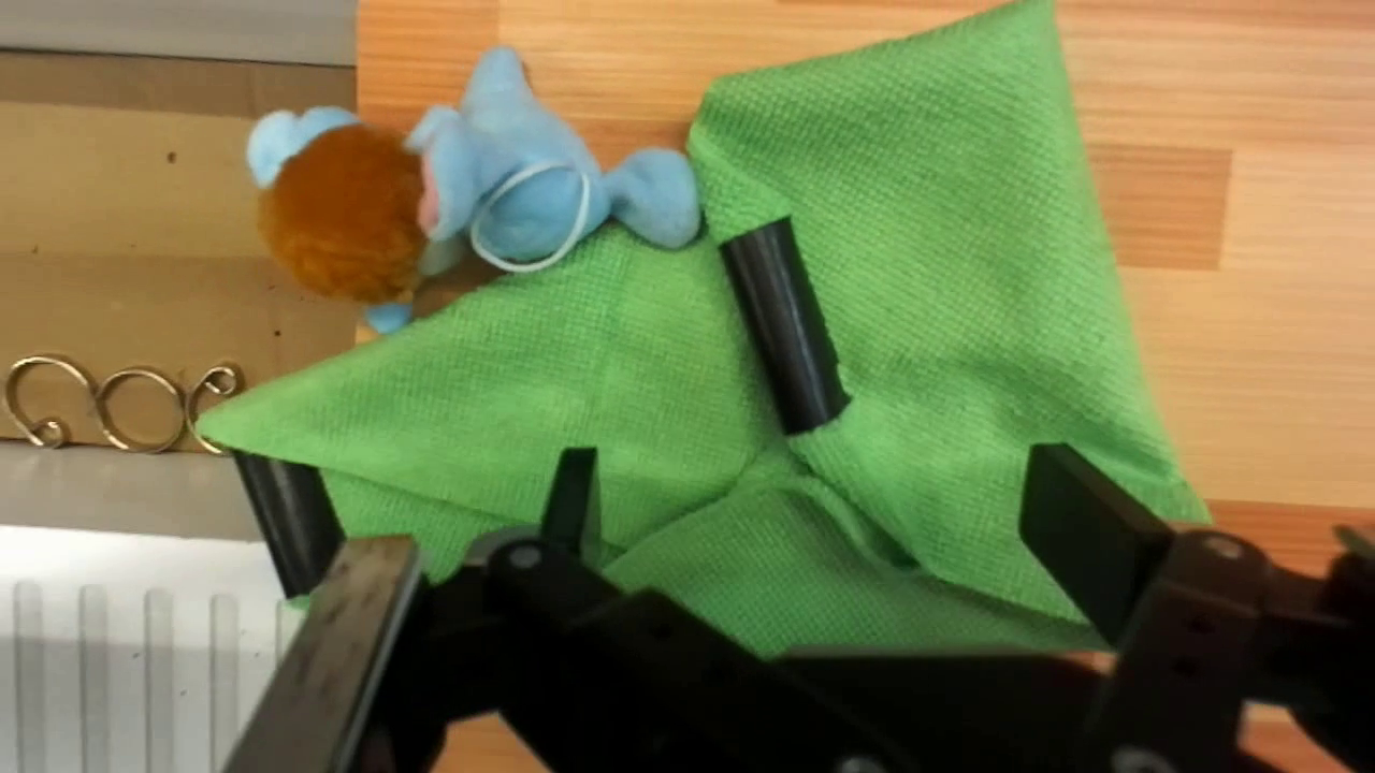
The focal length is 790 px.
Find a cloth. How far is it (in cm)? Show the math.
Location: (828, 538)
Edge pixels: (349, 530), (1121, 297)
Span in pixels = √((1121 − 349)² + (530 − 297)²) = 806 px
True span ≈ 19.0 cm
Distance = focal length × true span ÷ span in pixels = 790 × 19.0 ÷ 806 = 18.6 cm
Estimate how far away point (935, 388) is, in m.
0.189
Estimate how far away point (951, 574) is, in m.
0.185
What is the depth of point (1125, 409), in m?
0.179
